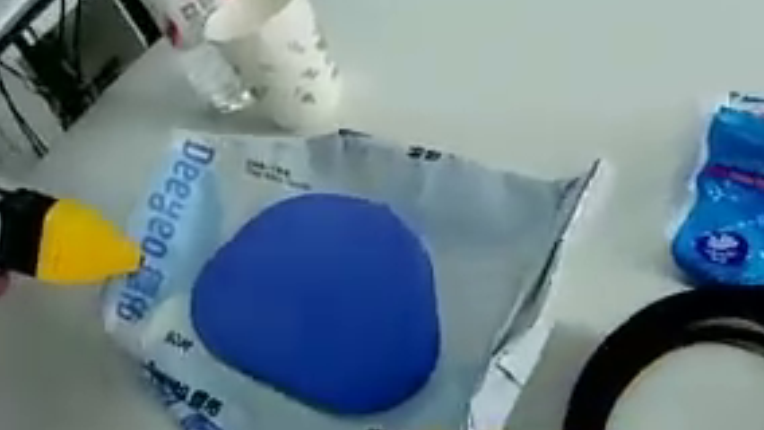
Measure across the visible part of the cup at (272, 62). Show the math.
True size ~ 5.4 cm
Opposite edges: (239, 76), (324, 41)
Size in the image = sqrt((324 - 239)**2 + (76 - 41)**2) = 92 px
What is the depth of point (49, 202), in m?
0.192
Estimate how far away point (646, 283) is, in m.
0.211
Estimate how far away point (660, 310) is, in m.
0.193
